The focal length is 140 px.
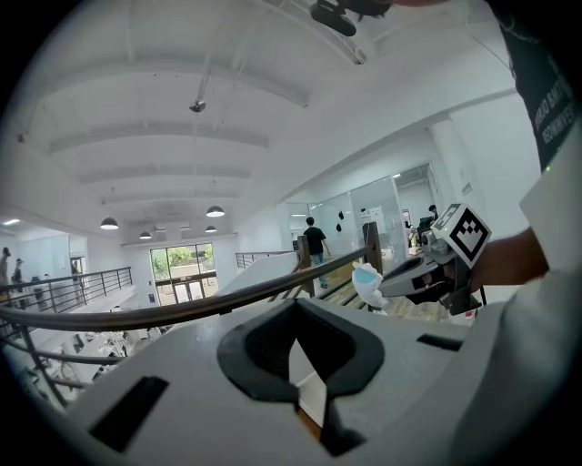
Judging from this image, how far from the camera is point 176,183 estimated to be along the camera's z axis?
367.8 centimetres

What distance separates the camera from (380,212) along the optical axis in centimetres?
320.7

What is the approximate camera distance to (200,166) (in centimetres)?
353.4

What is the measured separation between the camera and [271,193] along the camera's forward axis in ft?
11.188

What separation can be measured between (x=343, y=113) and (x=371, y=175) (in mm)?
2008

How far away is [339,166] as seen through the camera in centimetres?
191.8

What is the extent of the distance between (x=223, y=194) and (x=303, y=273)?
18.352 feet

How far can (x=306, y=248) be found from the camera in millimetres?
2739

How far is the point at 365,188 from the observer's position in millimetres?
3497

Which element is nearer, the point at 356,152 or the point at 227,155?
the point at 356,152

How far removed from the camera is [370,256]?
5.063 feet

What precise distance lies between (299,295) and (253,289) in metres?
2.235

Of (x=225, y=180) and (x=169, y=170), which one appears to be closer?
(x=169, y=170)

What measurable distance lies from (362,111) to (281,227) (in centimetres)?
312.4

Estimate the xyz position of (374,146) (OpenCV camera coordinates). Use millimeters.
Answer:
(1032, -1078, 1418)

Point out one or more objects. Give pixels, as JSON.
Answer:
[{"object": "person", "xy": [315, 243]}]

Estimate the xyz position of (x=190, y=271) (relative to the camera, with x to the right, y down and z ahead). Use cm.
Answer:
(-491.0, 194.4, 561.8)

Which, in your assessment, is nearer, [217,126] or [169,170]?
[217,126]
